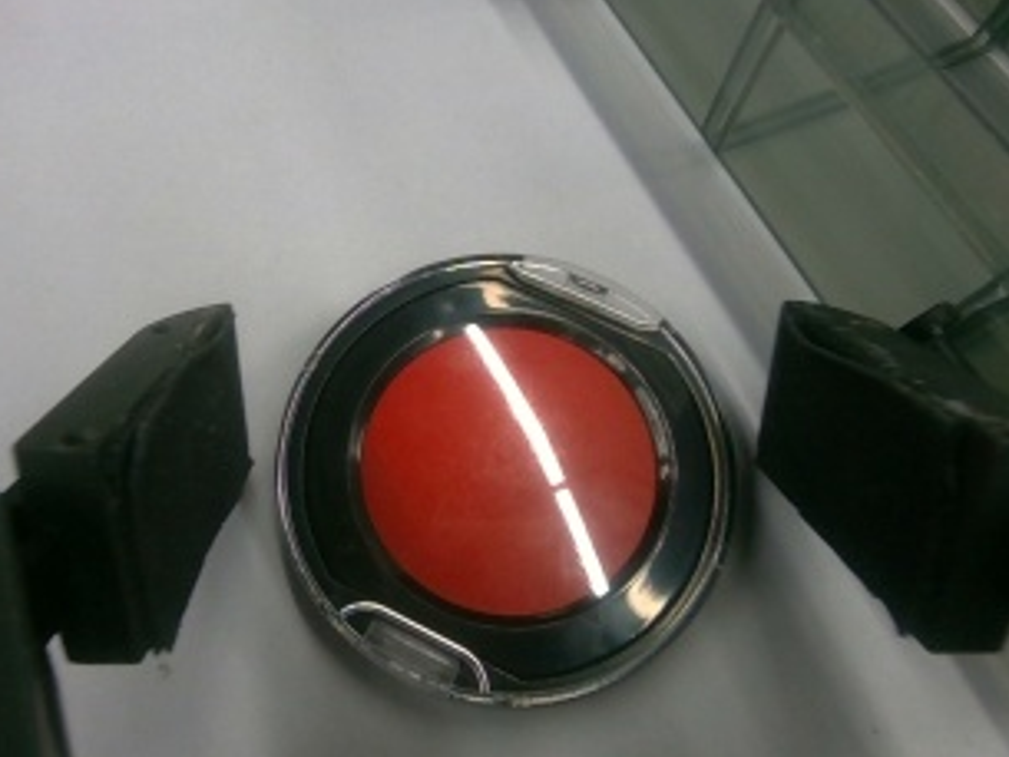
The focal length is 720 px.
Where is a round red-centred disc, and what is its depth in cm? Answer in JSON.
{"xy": [507, 457], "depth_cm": 9.0}
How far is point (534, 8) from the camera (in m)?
0.14
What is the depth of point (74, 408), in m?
0.07
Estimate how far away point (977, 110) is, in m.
0.13
